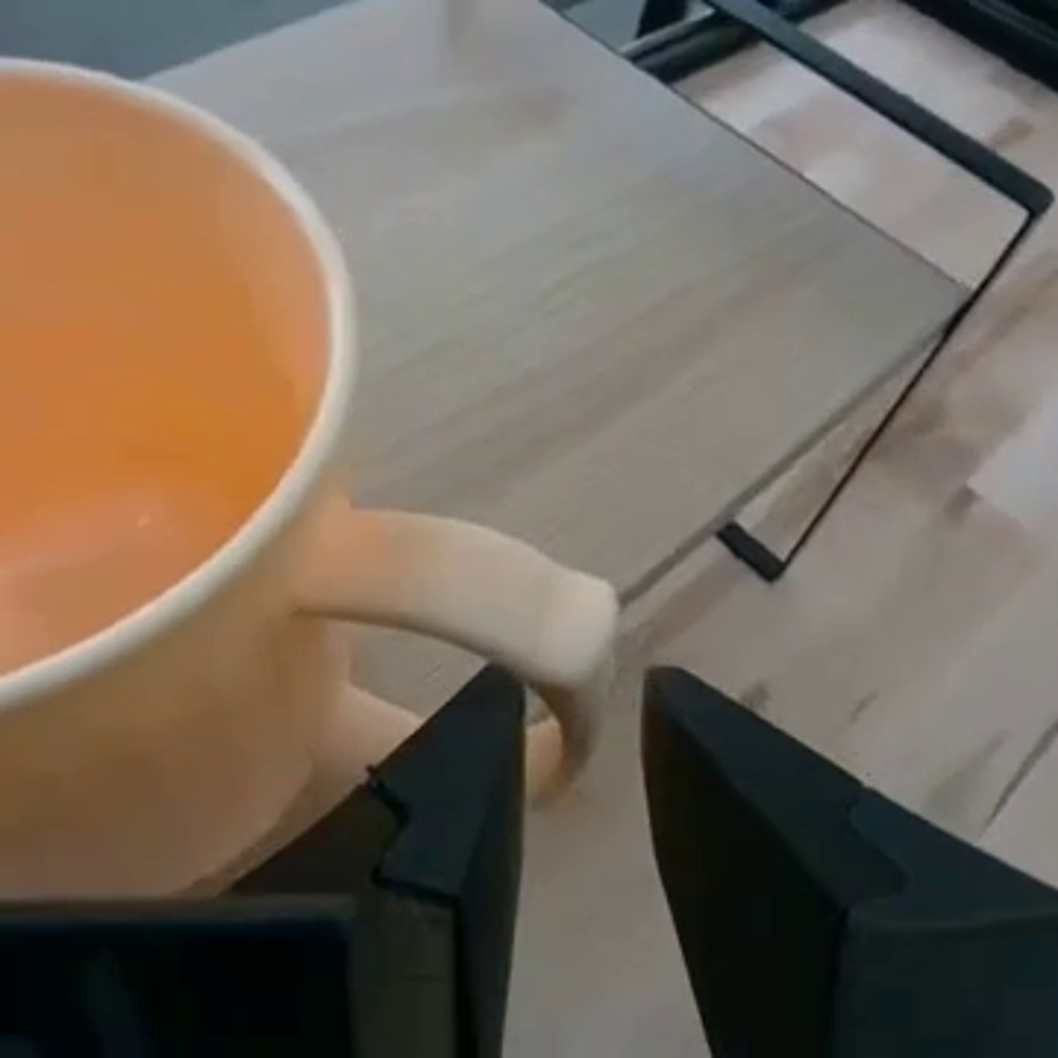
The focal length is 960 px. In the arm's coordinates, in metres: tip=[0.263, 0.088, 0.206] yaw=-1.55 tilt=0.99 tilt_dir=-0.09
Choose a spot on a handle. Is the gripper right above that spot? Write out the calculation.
Handle: pixel (427, 574)
Where the gripper would land: (586, 704)
Error right in the picture: about -0.020 m
Error up in the picture: about 0.005 m
Picture right, in the arm's axes = (cos(yaw), sin(yaw)) = (cos(-1.55), sin(-1.55)) = (0.021, -1.000)
Picture up, in the arm's axes = (-sin(yaw), cos(yaw)) = (1.000, 0.021)
Move = error right * picture right + error up * picture up = -0.020 * (0.021, -1.000) + 0.005 * (1.000, 0.021) = (0.005, 0.020) m
Target = tip + move = (0.263, 0.088) + (0.005, 0.020) = (0.268, 0.108) m
Length of the move = sqrt(0.005^2 + 0.020^2) = 0.021 m
Lined up (within 0.02 m)? 0.021 >= 0.02, so no
